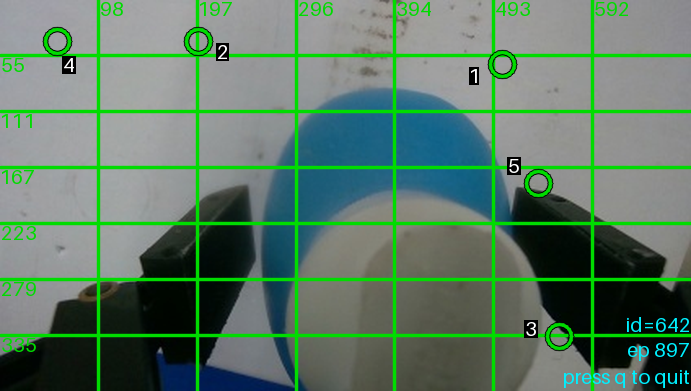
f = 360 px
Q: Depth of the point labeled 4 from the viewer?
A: Somewhere near 217 millimeters.
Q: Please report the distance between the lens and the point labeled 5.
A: About 230 millimeters.
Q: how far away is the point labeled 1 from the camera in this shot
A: I'd say 219 millimeters.
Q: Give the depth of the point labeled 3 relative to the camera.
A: Roughly 243 millimeters from the viewpoint.
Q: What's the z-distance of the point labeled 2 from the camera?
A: 217 millimeters, roughly.
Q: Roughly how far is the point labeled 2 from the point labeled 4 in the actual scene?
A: The distance is about 87 millimeters.
